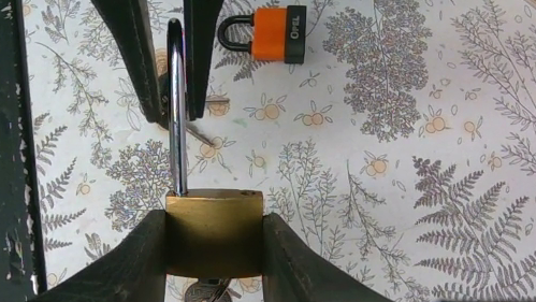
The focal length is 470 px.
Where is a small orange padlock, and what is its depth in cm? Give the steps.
Position in the image: (278, 22)
Opposite edges: (261, 8), (261, 60)
Apparent size = 60 - 8 = 52 px
Actual size ≈ 4.4 cm
Distance = focal length · actual size / apparent size = 470 · 4.4 / 52 = 39.8 cm
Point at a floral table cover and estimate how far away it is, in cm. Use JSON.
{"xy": [452, 151], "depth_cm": 36.3}
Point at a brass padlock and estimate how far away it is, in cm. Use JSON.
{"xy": [215, 217], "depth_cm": 14.0}
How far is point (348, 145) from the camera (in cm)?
36.8
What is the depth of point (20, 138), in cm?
38.2
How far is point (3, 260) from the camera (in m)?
0.359
